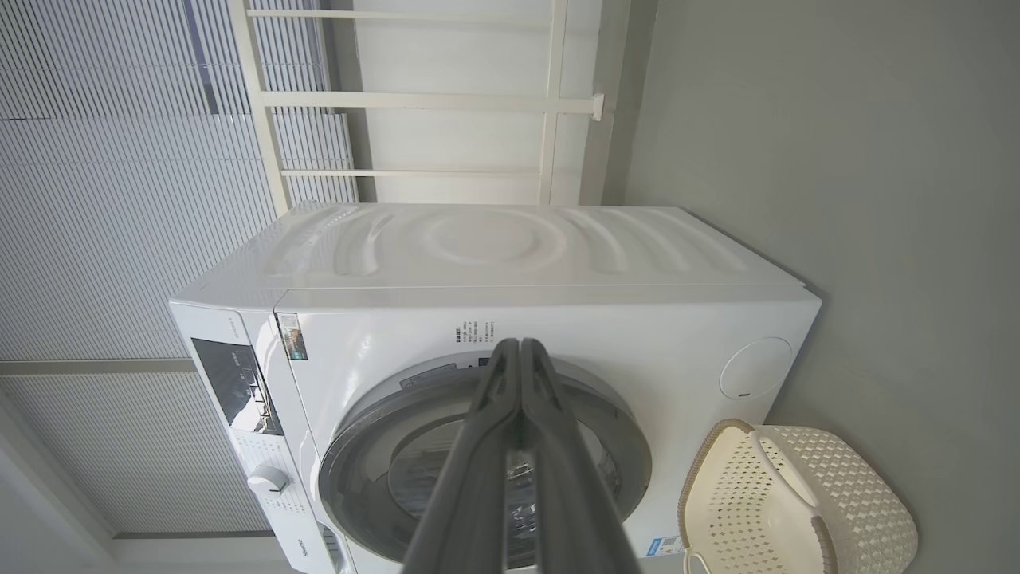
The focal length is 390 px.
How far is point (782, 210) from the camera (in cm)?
55.4
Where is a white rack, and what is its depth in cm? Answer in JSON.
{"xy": [446, 104], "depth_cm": 103.2}
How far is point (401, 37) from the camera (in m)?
0.998
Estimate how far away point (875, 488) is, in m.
0.376
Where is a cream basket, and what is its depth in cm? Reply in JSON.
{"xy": [868, 495], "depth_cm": 36.8}
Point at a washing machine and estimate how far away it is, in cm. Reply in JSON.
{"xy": [558, 319], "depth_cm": 43.6}
